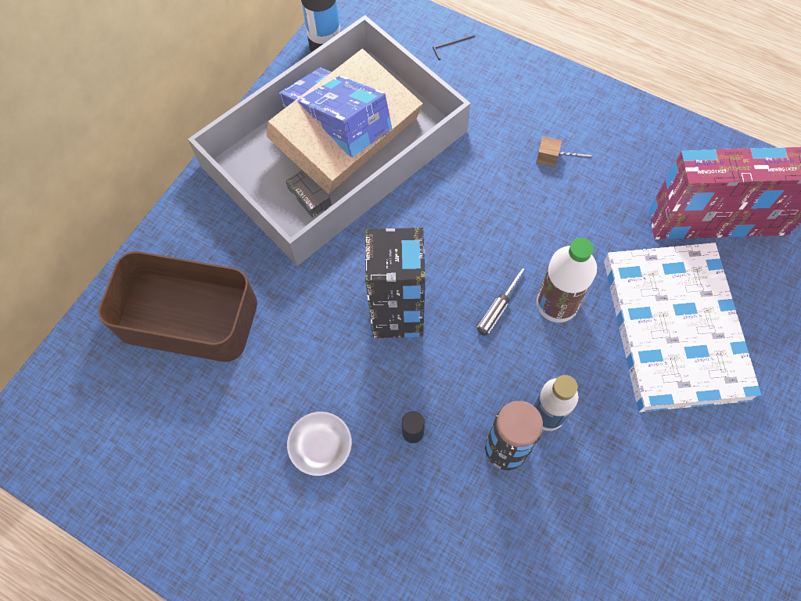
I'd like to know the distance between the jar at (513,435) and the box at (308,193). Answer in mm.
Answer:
Roughly 529 millimeters in a straight line.
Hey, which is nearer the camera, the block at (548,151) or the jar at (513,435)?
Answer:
The jar, I think.
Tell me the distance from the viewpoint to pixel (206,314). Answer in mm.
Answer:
It's roughly 1152 millimeters from the lens.
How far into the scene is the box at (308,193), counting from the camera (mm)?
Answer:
1206 millimeters from the camera.
